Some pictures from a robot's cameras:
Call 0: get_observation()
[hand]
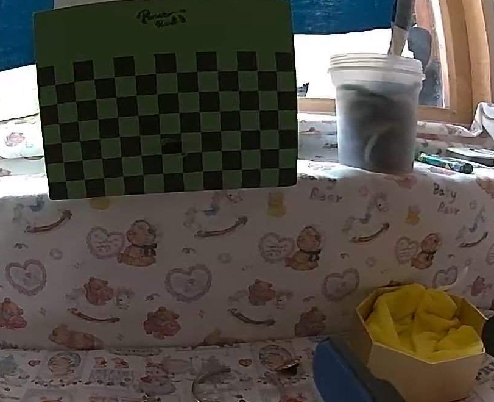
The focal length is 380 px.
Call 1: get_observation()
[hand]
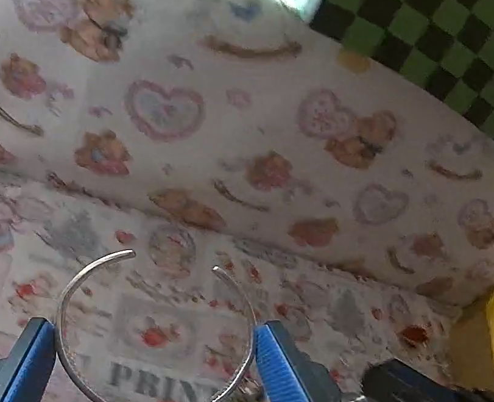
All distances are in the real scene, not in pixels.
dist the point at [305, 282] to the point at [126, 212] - 11.8 centimeters
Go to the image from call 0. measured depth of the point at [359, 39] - 34.1 centimeters
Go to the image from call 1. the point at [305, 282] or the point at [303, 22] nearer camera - the point at [303, 22]
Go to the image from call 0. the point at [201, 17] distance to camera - 22.0 centimeters
